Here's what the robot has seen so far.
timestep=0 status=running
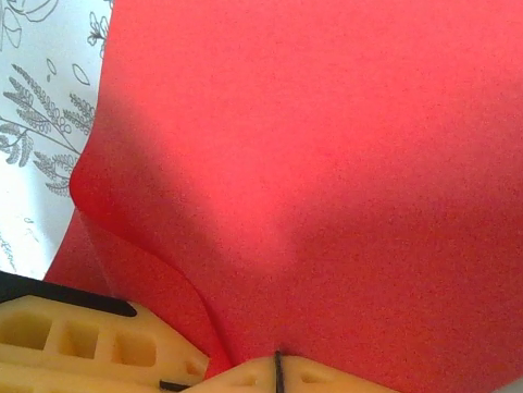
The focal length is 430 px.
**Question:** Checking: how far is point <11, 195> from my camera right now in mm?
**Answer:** around 156mm

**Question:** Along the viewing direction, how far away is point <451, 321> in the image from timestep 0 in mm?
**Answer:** around 62mm

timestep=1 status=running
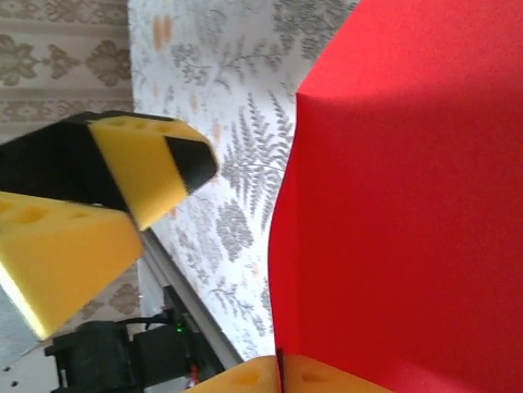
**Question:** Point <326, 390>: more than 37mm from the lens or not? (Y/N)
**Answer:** Y

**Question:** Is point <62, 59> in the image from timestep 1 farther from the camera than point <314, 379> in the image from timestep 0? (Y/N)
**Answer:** Y

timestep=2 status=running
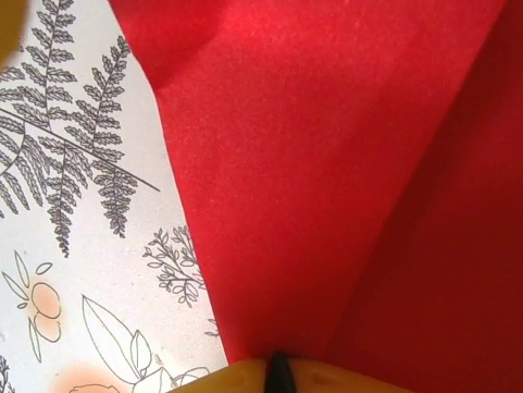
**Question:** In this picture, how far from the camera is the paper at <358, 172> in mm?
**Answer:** around 76mm

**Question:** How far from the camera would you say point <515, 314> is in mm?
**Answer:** around 70mm

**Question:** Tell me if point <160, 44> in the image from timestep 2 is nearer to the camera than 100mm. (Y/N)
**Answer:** Y

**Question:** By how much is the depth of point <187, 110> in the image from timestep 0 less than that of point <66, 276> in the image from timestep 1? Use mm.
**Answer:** 38mm

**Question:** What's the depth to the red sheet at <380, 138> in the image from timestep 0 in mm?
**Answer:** around 62mm

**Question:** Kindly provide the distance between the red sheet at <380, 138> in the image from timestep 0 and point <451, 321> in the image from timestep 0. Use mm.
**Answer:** around 30mm

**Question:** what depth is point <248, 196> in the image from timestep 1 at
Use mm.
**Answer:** around 327mm

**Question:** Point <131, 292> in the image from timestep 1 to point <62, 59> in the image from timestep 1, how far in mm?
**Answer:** around 422mm

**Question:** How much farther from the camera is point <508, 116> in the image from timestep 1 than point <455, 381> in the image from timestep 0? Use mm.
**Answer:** 62mm

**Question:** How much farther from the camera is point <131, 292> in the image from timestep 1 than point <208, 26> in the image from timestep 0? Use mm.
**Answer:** 733mm

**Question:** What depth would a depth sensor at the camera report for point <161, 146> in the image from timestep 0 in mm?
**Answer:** around 93mm

